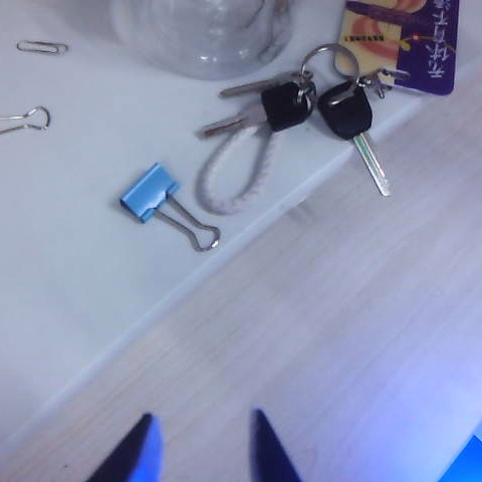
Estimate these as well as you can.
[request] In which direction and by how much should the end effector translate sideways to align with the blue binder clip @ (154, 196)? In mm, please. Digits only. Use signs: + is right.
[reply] -38
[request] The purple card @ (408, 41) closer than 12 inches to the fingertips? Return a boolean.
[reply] true
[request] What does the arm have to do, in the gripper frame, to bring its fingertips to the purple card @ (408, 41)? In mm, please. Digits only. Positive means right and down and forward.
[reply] 98, -52, 224
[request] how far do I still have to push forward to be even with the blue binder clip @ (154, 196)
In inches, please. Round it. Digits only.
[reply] 5
